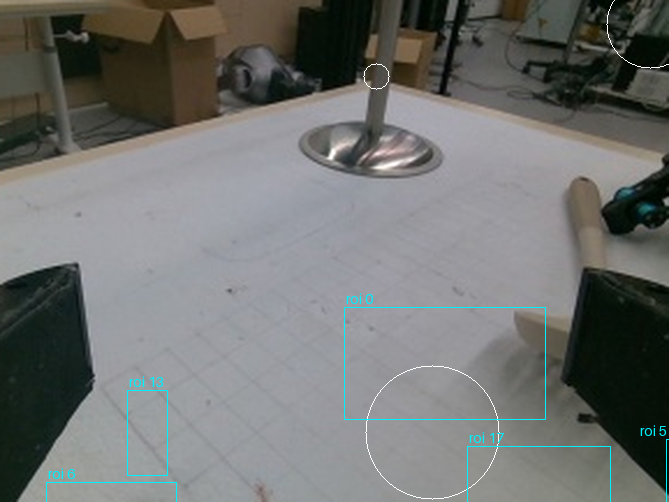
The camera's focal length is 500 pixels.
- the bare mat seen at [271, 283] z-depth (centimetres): 32.0
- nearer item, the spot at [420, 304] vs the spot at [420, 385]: spot at [420, 385]
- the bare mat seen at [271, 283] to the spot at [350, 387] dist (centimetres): 9.5
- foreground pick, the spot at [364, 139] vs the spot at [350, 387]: spot at [350, 387]
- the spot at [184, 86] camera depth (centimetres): 205.9
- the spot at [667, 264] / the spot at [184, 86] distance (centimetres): 200.8
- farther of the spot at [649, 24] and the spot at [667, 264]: spot at [649, 24]
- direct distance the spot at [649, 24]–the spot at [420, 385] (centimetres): 367.3
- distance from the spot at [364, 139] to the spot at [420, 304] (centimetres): 25.3
